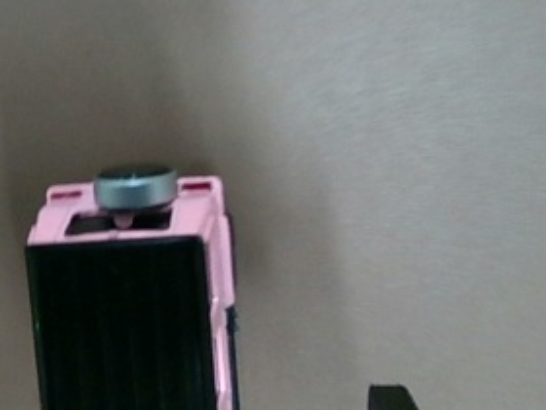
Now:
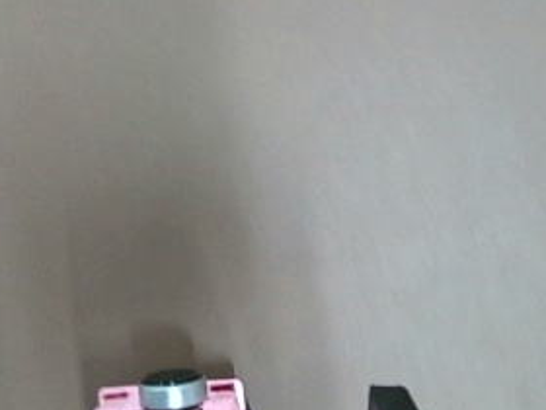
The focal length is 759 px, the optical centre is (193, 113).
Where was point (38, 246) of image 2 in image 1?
out of view
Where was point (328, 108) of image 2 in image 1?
out of view
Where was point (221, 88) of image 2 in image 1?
out of view
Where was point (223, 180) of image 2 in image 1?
out of view
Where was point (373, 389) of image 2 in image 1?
on the gripper
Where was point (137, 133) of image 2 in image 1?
out of view
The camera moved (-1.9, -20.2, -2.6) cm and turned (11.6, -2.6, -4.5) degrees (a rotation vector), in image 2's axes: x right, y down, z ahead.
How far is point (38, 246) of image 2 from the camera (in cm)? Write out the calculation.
Same point in image 1: out of view, so can't triangulate
Estimated depth ≈ 26.8 cm
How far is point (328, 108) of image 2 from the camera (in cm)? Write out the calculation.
Same point in image 1: out of view, so can't triangulate
Estimated depth ≈ 26.4 cm
